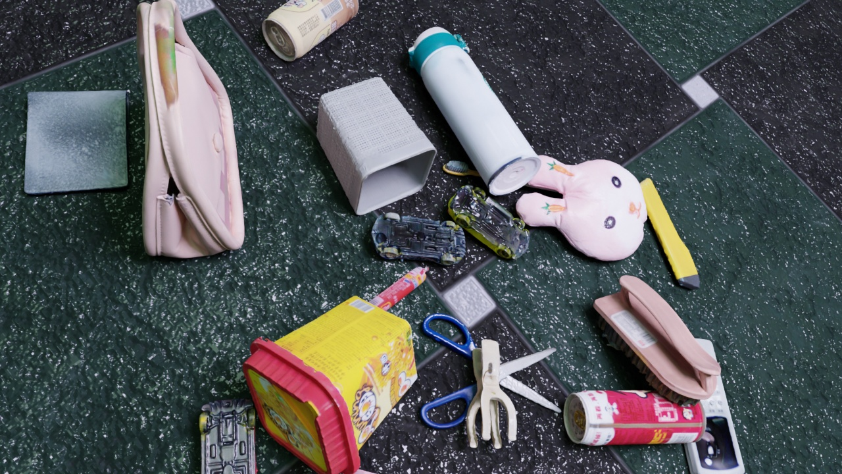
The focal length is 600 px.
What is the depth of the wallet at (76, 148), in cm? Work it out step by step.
Edge pixels: (75, 91), (75, 191)
Real size ≈ 10.4 cm
Size in pixels = 191 - 91 = 100 px
Distance from the camera = focal length * real size / size in pixels = 600 * 10.4 / 100 = 62.4 cm
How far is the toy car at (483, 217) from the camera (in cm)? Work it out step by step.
Edge pixels: (453, 195), (526, 251)
Real size ≈ 10.4 cm
Size in pixels = sqrt((526 - 453)^2 + (251 - 195)^2) = 92 px
Distance from the camera = focal length * real size / size in pixels = 600 * 10.4 / 92 = 67.8 cm
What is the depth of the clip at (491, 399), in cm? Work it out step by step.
Edge pixels: (494, 340), (494, 448)
Real size ≈ 10.6 cm
Size in pixels = 448 - 340 = 108 px
Distance from the camera = focal length * real size / size in pixels = 600 * 10.6 / 108 = 58.9 cm
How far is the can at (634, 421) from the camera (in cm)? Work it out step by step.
Edge pixels: (563, 417), (705, 417)
Real size ≈ 14.5 cm
Size in pixels = 705 - 563 = 142 px
Distance from the camera = focal length * real size / size in pixels = 600 * 14.5 / 142 = 61.3 cm
